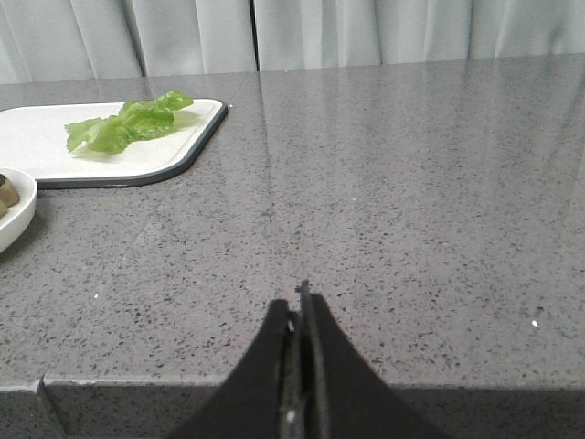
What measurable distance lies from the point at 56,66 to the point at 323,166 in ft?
1.993

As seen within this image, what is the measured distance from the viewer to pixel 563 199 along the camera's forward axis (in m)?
0.309

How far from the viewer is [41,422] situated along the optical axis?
0.673 feet

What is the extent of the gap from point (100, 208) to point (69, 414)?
171mm

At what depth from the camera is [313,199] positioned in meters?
0.333

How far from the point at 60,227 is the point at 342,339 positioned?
11.43 inches

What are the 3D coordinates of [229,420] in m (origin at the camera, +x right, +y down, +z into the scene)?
(-0.009, 0.031, 0.066)

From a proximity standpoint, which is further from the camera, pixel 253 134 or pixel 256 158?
pixel 253 134

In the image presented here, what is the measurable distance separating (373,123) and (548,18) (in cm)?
41.1

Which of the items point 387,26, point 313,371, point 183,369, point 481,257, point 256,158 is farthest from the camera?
point 387,26

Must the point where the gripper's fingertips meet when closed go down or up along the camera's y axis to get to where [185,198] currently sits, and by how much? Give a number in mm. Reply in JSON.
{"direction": "up", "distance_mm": 40}

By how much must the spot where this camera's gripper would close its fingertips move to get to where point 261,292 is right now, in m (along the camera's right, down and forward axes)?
(-0.018, 0.013, 0.127)

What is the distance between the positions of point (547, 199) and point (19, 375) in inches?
12.85

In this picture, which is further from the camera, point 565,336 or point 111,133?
point 111,133

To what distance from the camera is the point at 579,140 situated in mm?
397

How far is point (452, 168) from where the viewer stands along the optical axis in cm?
36.5

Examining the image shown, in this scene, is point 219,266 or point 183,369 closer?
point 183,369

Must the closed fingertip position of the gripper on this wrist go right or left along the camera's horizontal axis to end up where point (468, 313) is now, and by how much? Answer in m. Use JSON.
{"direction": "right", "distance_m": 0.084}

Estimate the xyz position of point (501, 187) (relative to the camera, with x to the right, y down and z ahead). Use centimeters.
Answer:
(15.5, -1.6, 33.1)

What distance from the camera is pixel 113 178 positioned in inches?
14.74

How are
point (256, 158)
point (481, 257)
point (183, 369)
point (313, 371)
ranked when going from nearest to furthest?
point (313, 371) → point (183, 369) → point (481, 257) → point (256, 158)

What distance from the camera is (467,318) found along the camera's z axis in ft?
0.710

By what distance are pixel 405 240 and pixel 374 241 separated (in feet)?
0.063

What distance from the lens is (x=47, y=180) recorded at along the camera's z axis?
38.0 centimetres

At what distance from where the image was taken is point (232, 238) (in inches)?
11.55

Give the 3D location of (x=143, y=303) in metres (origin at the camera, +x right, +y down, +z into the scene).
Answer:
(-0.079, 0.051, 0.243)

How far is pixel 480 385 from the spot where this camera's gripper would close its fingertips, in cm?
10.8
